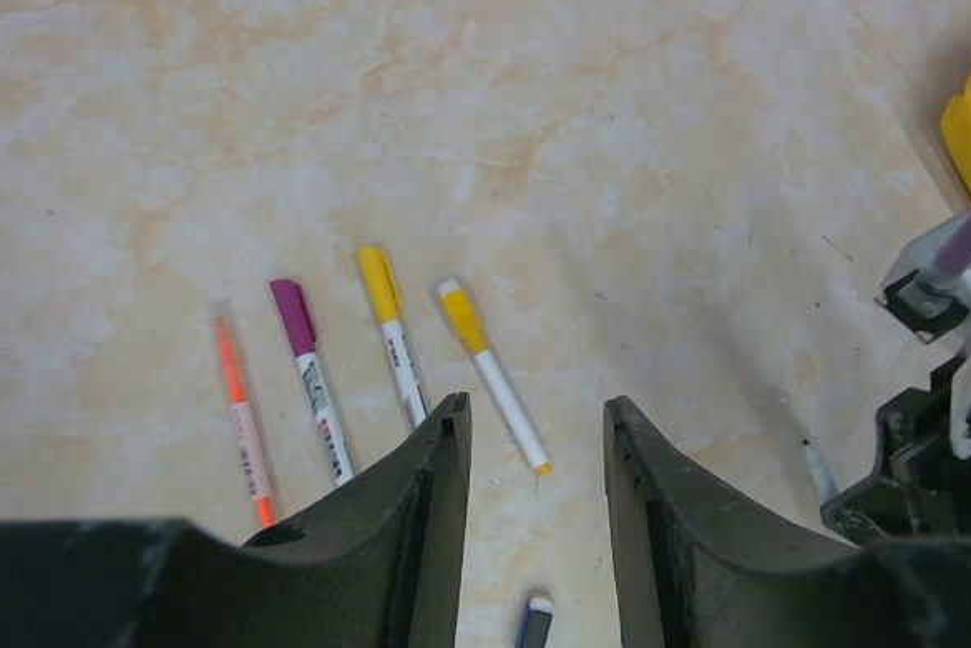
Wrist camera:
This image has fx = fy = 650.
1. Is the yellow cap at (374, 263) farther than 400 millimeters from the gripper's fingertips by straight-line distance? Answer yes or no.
No
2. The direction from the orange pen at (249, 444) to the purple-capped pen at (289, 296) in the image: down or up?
Up
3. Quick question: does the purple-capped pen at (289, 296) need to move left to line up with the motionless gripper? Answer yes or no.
No
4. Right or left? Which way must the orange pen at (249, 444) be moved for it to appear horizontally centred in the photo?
Right
